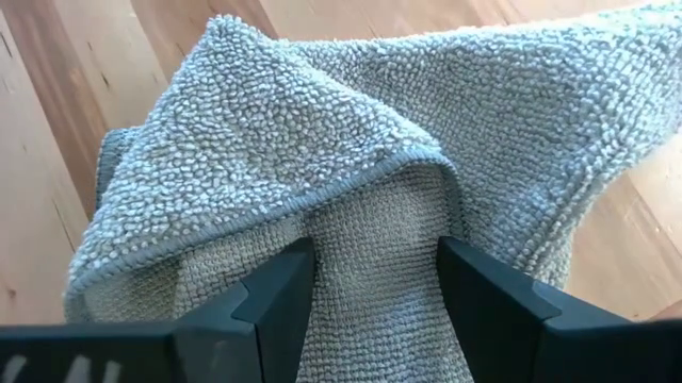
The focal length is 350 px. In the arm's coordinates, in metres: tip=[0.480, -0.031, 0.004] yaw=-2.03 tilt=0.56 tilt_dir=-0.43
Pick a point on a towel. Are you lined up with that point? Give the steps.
Towel: at (375, 145)
Where the gripper would land: (379, 251)
Error right in the picture ≈ -0.002 m
Error up in the picture ≈ 0.028 m
Picture right, in the arm's axes = (cos(yaw), sin(yaw)) = (cos(-2.03), sin(-2.03)) = (-0.443, -0.896)
Picture up, in the arm's axes = (-sin(yaw), cos(yaw)) = (0.896, -0.443)
Move = error right × picture right + error up × picture up = -0.002 × (-0.443, -0.896) + 0.028 × (0.896, -0.443) = (0.026, -0.011) m
Goal = tip + move = (0.480, -0.031) + (0.026, -0.011) = (0.506, -0.042) m
Length of the move = √(0.026² + (-0.011)²) = 0.028 m
Lined up (within 0.02 m)? 0.028 ≥ 0.02, so no
